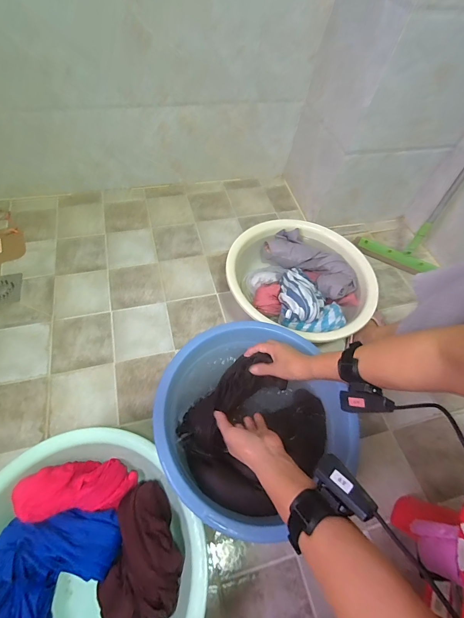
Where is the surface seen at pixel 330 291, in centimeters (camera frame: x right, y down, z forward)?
(24.7, -4.9, 79.3)

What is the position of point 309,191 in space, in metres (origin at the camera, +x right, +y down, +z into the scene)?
(0.250, -0.390, 0.999)

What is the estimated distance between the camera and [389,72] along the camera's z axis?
686mm

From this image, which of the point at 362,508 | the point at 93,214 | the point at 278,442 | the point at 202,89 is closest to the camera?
the point at 362,508

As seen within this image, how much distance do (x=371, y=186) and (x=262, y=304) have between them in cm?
57.7

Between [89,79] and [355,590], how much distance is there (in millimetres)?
1114

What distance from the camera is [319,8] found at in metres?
0.777

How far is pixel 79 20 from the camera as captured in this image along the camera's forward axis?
2.187 feet

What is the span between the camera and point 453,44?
26.47 inches

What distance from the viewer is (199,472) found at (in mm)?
557

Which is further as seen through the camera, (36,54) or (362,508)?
(36,54)

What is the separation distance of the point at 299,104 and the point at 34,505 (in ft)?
3.993

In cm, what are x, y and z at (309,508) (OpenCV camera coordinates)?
(8.7, 22.9, 37.4)

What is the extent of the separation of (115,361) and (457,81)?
1.095m

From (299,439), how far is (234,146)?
94.9cm

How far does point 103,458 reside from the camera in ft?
1.948

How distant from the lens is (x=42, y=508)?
1.615 ft

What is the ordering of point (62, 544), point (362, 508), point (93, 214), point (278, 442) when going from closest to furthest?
point (362, 508), point (278, 442), point (62, 544), point (93, 214)

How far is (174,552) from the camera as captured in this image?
20.61 inches

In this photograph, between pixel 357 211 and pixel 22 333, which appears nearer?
pixel 22 333

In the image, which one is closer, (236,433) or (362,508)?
(362,508)

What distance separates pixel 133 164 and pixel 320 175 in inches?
24.06

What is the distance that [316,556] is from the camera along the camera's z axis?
34.0 centimetres
